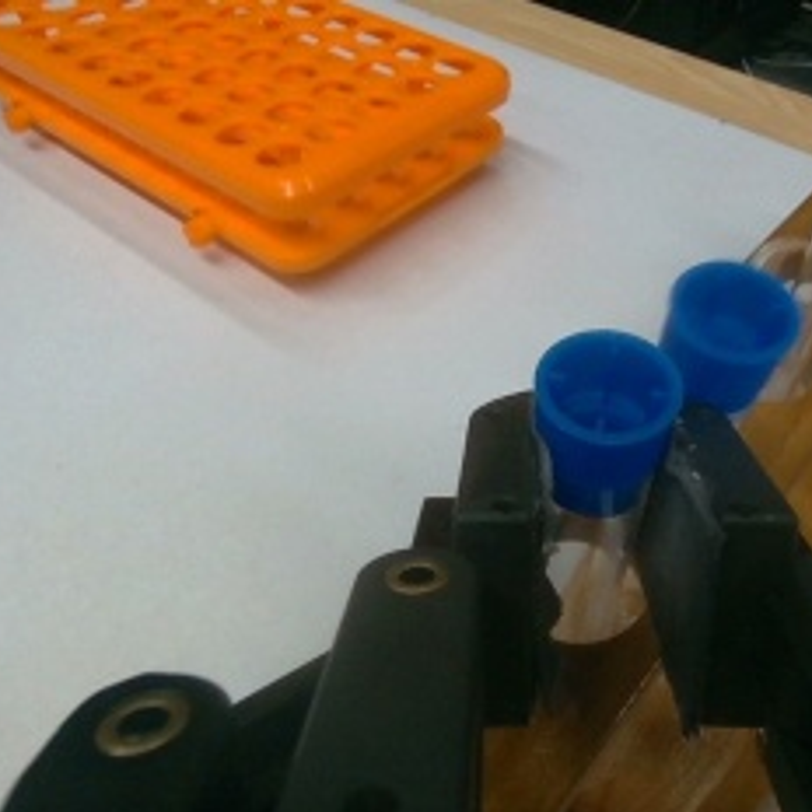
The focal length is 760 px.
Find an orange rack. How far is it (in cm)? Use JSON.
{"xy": [285, 113], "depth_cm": 28.8}
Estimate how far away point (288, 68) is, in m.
0.307
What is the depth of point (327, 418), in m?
0.247
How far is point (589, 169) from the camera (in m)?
0.345
